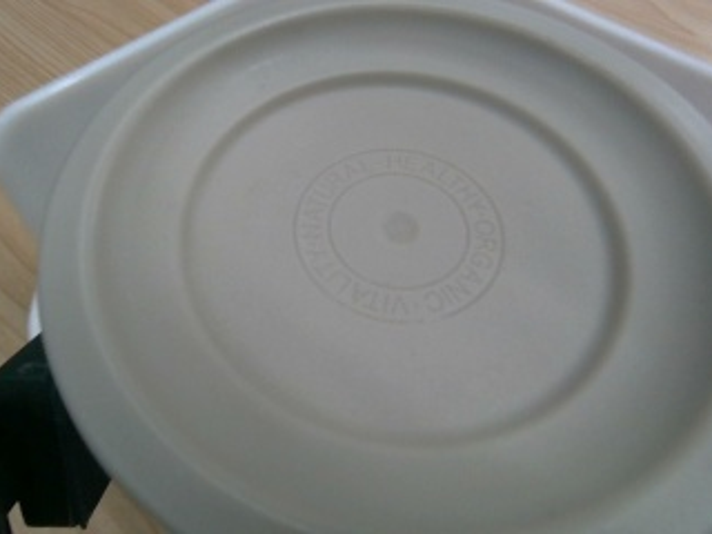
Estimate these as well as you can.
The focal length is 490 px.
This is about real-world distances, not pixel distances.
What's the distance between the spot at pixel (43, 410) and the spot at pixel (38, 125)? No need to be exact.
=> ~7 centimetres.
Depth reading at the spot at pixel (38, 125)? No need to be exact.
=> ~10 centimetres.
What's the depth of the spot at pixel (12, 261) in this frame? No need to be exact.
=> ~18 centimetres.
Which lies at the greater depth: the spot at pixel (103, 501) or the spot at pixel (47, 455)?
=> The spot at pixel (103, 501).
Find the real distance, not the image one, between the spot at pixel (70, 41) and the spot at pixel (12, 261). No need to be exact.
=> ~15 centimetres.
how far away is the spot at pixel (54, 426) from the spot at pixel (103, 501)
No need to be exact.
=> ~10 centimetres.
